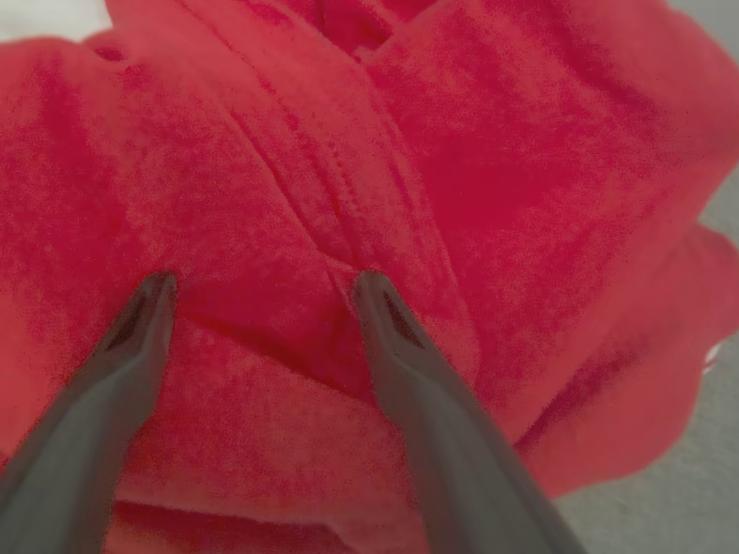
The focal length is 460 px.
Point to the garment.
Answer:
(13, 211)

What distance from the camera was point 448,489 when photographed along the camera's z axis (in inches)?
2.65

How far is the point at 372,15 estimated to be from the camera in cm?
15.3

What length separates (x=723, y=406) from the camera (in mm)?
167

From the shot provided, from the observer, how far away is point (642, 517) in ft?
0.501
